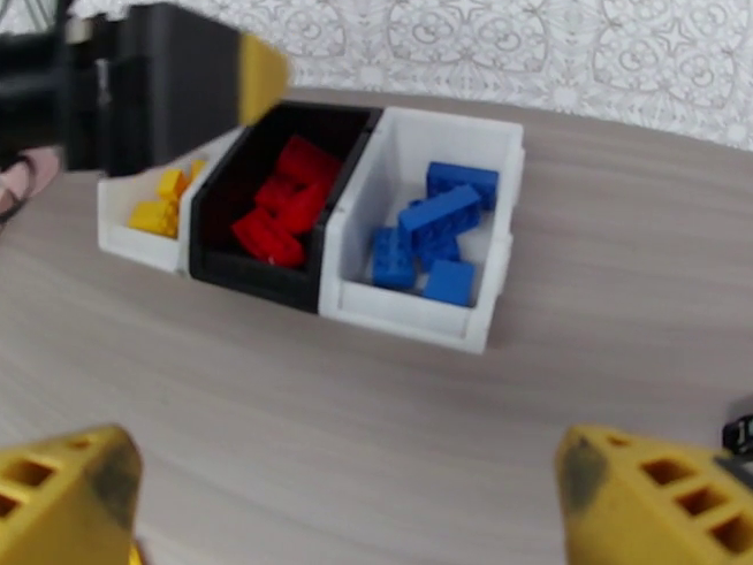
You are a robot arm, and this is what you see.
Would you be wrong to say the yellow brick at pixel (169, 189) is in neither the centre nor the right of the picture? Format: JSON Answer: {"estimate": "no"}
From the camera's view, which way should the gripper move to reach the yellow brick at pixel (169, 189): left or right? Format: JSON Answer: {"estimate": "left"}
